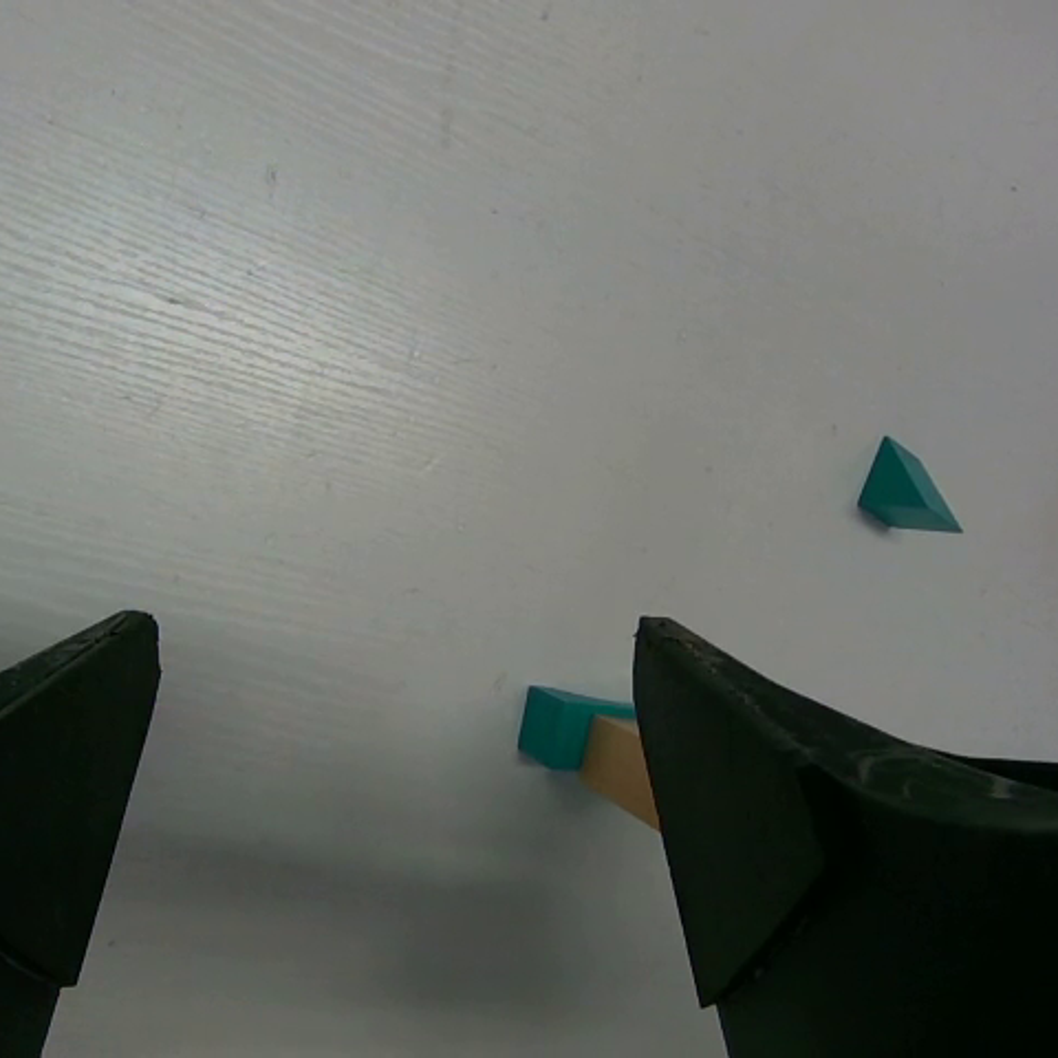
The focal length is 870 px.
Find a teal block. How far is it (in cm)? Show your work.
Location: (558, 717)
Edge pixels: (567, 767), (582, 698)
Span in pixels = sqrt((582 - 567)^2 + (767 - 698)^2) = 71 px
True span ≈ 2.5 cm
Depth = focal length * true span / span in pixels = 870 * 2.5 / 71 = 30.6 cm
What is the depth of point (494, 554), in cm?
31.5
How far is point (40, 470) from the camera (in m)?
0.256
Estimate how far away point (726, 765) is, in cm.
10.2
